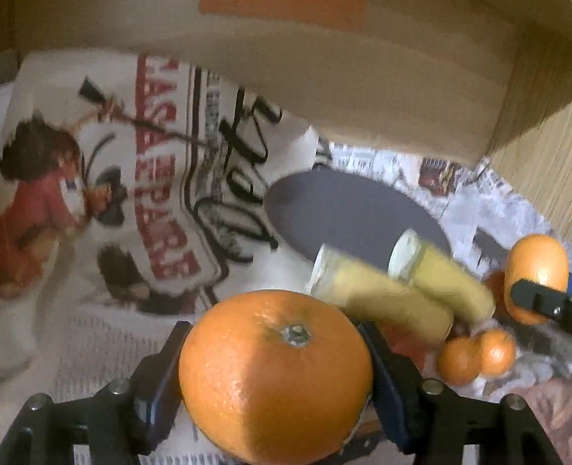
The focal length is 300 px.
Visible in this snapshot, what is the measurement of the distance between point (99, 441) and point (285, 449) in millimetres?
50

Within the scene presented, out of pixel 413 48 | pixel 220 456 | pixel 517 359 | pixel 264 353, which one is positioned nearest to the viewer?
pixel 264 353

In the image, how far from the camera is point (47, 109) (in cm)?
18.5

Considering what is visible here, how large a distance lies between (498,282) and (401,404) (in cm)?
23.3

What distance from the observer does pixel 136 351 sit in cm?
15.5

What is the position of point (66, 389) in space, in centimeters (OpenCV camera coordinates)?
(-11.7, 8.2, 11.4)

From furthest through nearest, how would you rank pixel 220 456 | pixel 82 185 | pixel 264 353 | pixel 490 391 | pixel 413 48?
pixel 413 48 → pixel 82 185 → pixel 490 391 → pixel 220 456 → pixel 264 353

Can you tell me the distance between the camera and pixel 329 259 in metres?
0.177

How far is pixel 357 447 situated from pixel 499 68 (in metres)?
0.581

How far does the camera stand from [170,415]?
0.072m

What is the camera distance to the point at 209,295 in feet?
0.685

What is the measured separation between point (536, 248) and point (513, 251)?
0.77 inches

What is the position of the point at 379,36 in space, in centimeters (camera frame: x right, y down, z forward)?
(12.9, -26.9, 33.7)

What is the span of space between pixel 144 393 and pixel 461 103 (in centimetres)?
55.0

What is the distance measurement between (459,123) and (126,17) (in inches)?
20.66

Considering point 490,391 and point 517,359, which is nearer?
point 490,391

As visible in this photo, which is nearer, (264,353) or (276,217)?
(264,353)

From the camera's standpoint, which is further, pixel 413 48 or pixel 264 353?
pixel 413 48

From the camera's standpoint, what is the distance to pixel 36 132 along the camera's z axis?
0.186 meters

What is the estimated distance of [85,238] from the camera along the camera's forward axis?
22.3 centimetres

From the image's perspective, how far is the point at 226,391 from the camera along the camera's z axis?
7.3 cm

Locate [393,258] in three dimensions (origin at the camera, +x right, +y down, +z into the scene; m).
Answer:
(0.078, 0.018, 0.210)

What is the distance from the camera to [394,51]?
0.353 m
